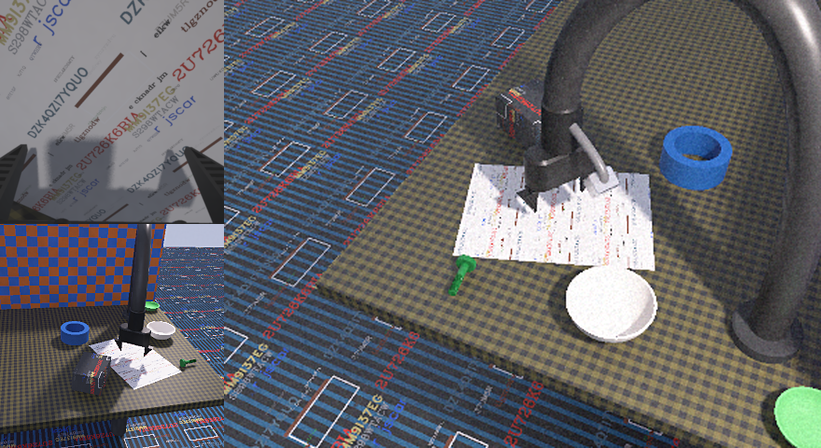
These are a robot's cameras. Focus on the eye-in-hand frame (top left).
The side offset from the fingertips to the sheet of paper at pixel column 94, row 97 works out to 0.6 cm to the left.
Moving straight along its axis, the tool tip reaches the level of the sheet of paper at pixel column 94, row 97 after 2.0 cm.
